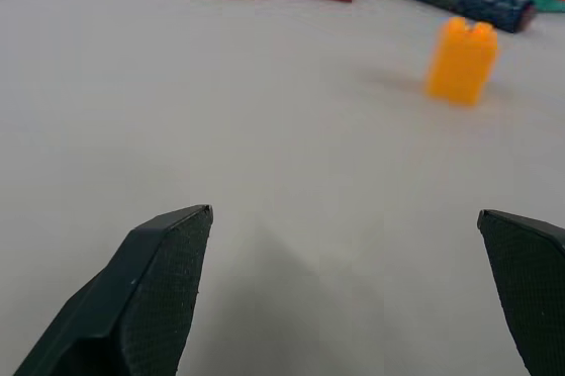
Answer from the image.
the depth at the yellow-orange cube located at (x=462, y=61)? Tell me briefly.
The yellow-orange cube located at (x=462, y=61) has a depth from the camera of 23.3 cm.
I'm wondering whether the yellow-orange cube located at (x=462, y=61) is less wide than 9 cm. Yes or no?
Yes
